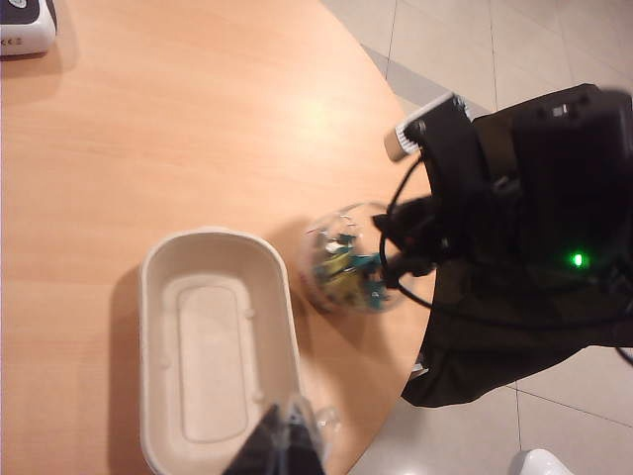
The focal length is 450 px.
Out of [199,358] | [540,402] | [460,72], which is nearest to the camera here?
[199,358]

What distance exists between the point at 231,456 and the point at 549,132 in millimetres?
302

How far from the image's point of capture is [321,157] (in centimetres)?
52.3

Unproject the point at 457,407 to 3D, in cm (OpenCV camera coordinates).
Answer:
(42.1, 53.5, 143.2)

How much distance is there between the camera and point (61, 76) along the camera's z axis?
1.407ft

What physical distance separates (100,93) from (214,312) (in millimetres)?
244

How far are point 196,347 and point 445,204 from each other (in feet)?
0.743

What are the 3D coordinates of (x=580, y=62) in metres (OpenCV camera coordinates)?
(1.609, -1.110, 2.843)

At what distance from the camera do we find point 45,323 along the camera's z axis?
33.3 centimetres

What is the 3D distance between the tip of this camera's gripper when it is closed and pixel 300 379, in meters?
0.258

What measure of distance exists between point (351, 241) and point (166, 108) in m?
0.242

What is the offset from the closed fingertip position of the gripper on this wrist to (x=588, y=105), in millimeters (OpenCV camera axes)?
(141, -104, 130)

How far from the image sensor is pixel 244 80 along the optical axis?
1.723ft

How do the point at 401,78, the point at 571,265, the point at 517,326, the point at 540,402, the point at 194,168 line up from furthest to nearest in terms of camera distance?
the point at 401,78 > the point at 540,402 > the point at 517,326 > the point at 194,168 > the point at 571,265

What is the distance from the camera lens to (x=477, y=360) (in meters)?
0.801

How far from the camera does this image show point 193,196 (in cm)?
43.1

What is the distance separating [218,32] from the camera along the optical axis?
1.776ft

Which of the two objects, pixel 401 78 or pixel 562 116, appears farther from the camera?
pixel 401 78

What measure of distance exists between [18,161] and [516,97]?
95.27 inches

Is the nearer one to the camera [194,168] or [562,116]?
[562,116]

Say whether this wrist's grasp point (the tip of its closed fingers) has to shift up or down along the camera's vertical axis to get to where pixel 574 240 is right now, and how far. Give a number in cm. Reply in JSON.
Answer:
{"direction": "up", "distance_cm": 3.7}

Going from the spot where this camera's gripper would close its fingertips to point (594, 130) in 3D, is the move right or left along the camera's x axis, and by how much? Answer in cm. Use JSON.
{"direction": "right", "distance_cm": 14.0}

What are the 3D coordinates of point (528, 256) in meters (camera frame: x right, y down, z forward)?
(0.130, 0.011, 0.287)

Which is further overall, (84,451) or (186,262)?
(186,262)

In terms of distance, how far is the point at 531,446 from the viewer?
1.483m

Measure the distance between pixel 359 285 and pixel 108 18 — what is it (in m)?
0.393

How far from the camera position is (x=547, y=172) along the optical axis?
9.47 inches
